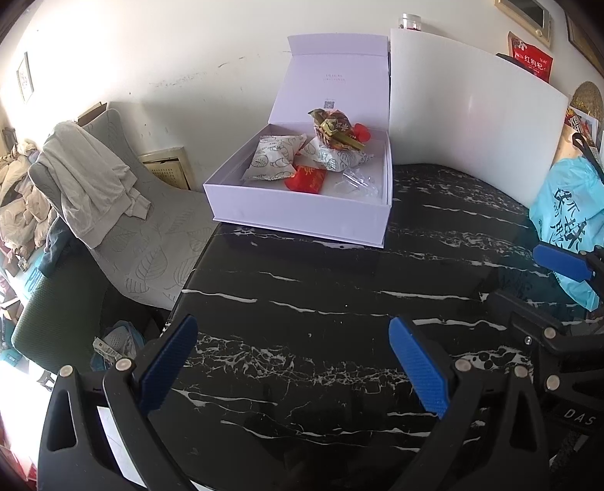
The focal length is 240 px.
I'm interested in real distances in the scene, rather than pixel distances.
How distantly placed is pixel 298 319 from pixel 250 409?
95 millimetres

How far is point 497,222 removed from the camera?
0.916 feet

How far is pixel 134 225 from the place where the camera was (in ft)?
2.186

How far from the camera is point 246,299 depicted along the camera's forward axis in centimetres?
23.1

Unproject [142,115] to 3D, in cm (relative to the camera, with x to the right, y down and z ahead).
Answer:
(-62.8, -51.7, 68.1)

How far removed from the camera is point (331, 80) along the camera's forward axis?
394 mm

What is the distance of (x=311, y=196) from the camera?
0.239 meters

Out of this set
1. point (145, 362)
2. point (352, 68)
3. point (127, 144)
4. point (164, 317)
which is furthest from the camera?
point (164, 317)

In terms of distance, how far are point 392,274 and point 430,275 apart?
0.046m

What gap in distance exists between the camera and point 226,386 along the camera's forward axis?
171 mm

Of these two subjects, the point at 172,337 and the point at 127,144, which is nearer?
the point at 172,337

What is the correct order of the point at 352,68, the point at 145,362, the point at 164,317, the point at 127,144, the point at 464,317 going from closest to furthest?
the point at 145,362 → the point at 464,317 → the point at 352,68 → the point at 127,144 → the point at 164,317

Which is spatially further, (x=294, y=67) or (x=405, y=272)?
(x=294, y=67)

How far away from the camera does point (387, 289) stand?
228 millimetres

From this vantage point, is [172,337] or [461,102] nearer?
[172,337]

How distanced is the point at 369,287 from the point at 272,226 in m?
0.136

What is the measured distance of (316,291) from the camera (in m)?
0.233

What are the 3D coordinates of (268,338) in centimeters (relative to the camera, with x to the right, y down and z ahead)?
(-3.0, 8.4, 20.2)

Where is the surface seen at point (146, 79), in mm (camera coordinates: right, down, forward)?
(-558, -606, 561)

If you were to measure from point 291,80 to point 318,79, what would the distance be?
5.8cm

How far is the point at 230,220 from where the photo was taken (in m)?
0.304

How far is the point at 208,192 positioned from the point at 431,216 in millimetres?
300

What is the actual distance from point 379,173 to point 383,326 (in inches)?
9.66
